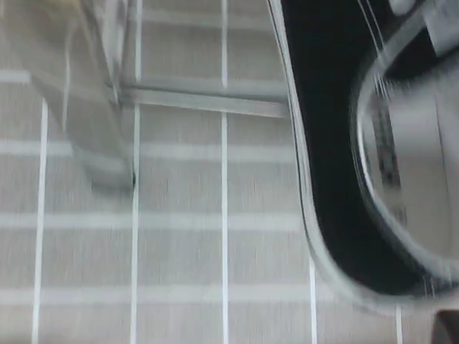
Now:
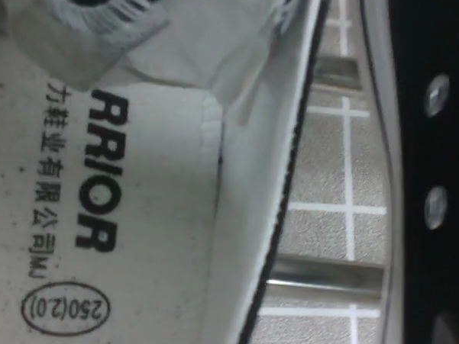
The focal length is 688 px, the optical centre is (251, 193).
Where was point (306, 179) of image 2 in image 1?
hidden
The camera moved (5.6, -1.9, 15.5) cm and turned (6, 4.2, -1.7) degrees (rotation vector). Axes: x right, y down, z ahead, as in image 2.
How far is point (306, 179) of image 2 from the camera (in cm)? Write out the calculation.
In image 1: hidden, so can't triangulate
Depth ≈ 26.6 cm
